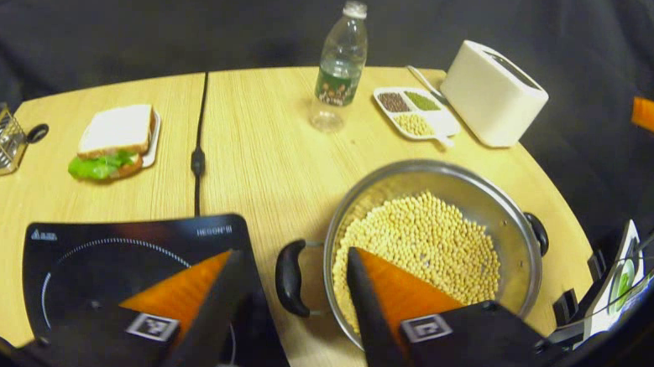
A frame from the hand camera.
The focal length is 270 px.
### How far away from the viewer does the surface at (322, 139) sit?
38.9 centimeters

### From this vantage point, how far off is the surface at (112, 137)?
24.6 centimeters

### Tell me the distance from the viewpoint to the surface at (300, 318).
22.4 centimeters

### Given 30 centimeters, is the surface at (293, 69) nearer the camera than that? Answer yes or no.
No

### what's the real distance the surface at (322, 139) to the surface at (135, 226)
28.5 centimeters

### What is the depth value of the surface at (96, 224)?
18.2 centimeters

